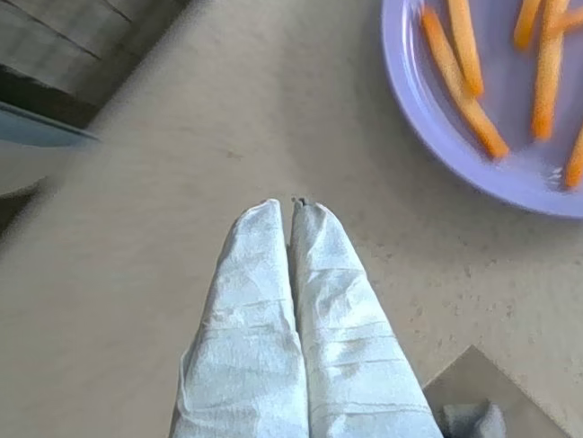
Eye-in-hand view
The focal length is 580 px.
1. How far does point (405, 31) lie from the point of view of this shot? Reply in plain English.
Roughly 30.6 centimeters.
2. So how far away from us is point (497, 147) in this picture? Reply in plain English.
30.2 centimeters or so.
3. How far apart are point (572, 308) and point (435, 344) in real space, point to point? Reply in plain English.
Roughly 6.9 centimeters in a straight line.
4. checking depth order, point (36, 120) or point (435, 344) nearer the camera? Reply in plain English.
point (36, 120)
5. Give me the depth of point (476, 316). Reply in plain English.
Approximately 31.2 centimeters.
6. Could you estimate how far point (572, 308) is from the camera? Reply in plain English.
30.6 centimeters or so.
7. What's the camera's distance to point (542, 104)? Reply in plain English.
Its depth is about 30.1 centimeters.
